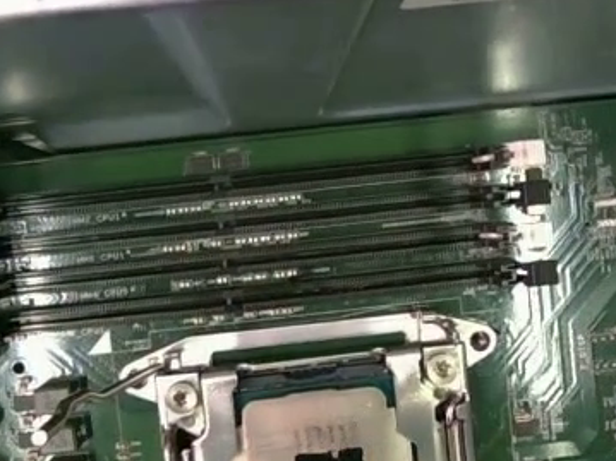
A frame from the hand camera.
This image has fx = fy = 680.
The point at (585, 161) has a depth from the camera of 19.0 cm.
The point at (534, 321) is more remote from the camera than the point at (604, 74) by 3.2 cm.
Between the point at (495, 81) and the point at (592, 249), the greater distance from the camera belongs to the point at (592, 249).
The range from the camera to the point at (335, 422) is 18.0 cm.
The point at (71, 407) appears at a camera distance of 18.1 cm.
The Euclidean distance from the point at (534, 321) to the point at (495, 81) measures 7.2 cm.
A string stretched from the point at (604, 74) to the point at (335, 422) would measure 10.9 cm.
